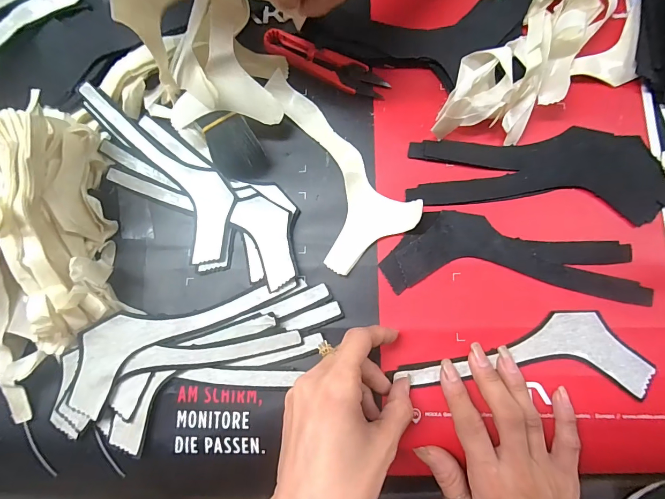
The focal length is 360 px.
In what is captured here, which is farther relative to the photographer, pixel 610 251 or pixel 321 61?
pixel 321 61

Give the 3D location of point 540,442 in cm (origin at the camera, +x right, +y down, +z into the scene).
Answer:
(14.3, 13.2, 24.1)

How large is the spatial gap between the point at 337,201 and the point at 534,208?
15.8 cm

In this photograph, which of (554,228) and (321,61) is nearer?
(554,228)

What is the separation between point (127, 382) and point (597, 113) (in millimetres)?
435

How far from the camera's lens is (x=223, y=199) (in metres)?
0.30

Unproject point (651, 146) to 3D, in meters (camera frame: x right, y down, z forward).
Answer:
(0.257, -0.083, 0.282)

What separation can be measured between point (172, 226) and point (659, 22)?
1.415 feet

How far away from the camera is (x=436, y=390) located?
10.50 inches

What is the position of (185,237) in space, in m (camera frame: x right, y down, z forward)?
(-0.124, -0.010, 0.303)

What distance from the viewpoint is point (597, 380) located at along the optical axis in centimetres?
25.6

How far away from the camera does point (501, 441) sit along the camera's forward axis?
239 millimetres

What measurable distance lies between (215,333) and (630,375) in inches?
12.17

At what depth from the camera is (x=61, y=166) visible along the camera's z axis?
266 millimetres

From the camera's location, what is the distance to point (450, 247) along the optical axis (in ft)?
0.92

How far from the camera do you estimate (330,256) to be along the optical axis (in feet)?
0.95

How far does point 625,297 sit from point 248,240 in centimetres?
29.7

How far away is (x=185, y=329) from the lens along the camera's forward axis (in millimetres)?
279

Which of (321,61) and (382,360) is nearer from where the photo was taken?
(382,360)

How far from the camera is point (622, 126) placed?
0.29 meters

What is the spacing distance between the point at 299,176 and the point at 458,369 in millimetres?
200
